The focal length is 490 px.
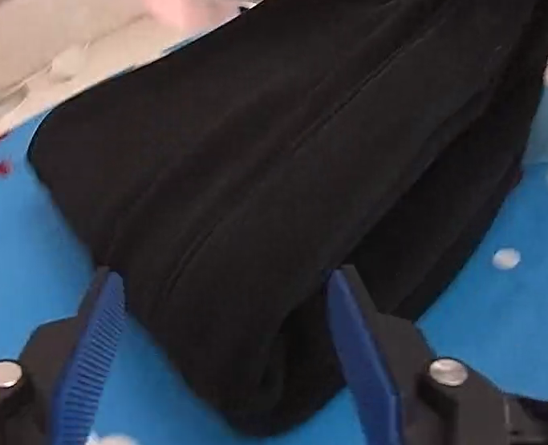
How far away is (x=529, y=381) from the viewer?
0.177 meters

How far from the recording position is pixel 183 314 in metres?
0.193

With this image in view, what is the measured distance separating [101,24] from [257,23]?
0.696 meters

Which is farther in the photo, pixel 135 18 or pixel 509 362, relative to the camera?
pixel 135 18

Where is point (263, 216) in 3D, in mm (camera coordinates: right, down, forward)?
(-4, -2, 189)

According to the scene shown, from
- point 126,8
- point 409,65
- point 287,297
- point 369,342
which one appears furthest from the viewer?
point 126,8

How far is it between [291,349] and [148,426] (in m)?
0.079

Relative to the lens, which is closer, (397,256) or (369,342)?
(369,342)

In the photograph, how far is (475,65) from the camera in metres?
0.218

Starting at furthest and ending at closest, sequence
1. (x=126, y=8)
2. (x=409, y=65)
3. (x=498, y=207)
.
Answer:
(x=126, y=8) → (x=498, y=207) → (x=409, y=65)

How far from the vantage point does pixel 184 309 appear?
19.2cm

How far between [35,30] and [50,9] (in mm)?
54

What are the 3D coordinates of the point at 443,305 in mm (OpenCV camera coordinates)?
(79, 40, 220)

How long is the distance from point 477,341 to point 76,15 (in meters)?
0.950

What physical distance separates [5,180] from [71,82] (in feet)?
1.150

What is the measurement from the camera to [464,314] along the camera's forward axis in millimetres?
212

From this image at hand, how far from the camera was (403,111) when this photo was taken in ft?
0.667

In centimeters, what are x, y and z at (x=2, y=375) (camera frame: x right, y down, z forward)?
(-4.4, 2.7, 7.1)

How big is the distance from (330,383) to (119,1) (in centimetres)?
93.2

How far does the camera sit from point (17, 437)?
0.065 meters

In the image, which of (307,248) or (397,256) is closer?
(307,248)

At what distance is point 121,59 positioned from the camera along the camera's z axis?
0.756 metres

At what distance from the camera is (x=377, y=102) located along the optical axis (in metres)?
0.208
